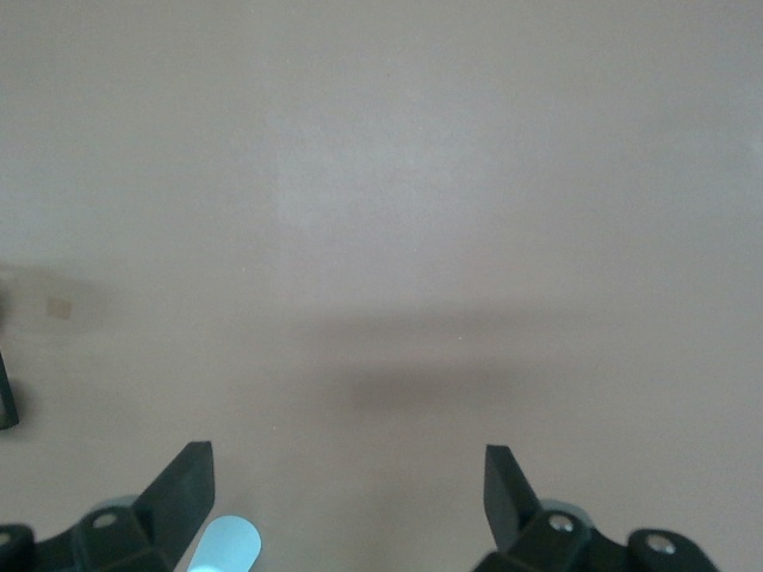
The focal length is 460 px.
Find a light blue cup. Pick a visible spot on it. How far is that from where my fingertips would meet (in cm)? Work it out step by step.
Where the fingertips would meet: pixel (354, 455), depth: about 16.4 cm
Light blue cup: pixel (229, 547), depth: about 55.1 cm
Ahead = object depth - fingertip depth = 55.1 - 16.4 = 38.7 cm
Right of the fingertips: about -17.6 cm
Down from the fingertips: about 25.4 cm
Distance = sqrt(ahead^2 + right^2 + down^2) = sqrt(38.7^2 + (-17.6)^2 + 25.4^2) = 49.5 cm
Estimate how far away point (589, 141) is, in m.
0.52
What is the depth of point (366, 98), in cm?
52.4
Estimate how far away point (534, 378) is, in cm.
55.9
